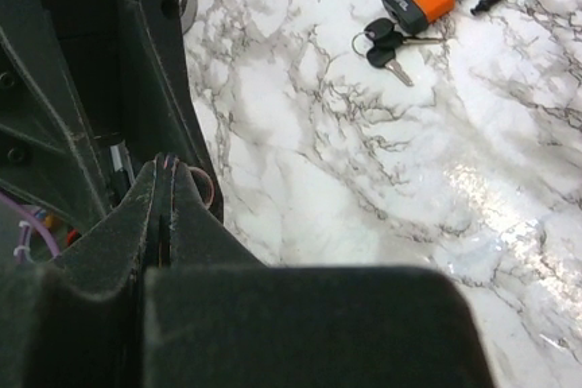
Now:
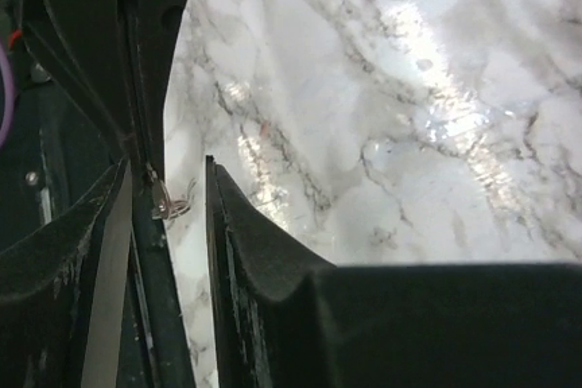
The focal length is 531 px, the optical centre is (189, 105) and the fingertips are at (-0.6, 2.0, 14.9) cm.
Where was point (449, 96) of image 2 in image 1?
[460, 229]
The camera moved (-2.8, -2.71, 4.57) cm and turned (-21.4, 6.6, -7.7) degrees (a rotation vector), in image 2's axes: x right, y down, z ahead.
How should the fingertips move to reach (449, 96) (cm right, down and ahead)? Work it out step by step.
Match in image 1: (460, 229)
Lens distortion: small
Corrected for the turn = (460, 229) rotated by (21.4, -6.6, 7.7) degrees = (376, 56)
Disparity in x = 376 − 449 = -73 px
Pixels from centre = 376 − 189 = 187 px
Depth = (focal length × move right − pixels from centre × move ahead) / disparity = (531 × (-2.8) − 187 × 4.57) / (-73) = (-1486.8 − 854.59) / (-73) = -2341.39 / (-73) = 32.1 cm
Right of the camera ≈ 15.9 cm
Down from the camera ≈ -0.5 cm
Offset = (right, down, depth) − fingertips = (15.9, -0.5, 32.1) − (-0.6, 2.0, 14.9) = (16.5, -2.5, 17.2) cm
Between the fingers? no
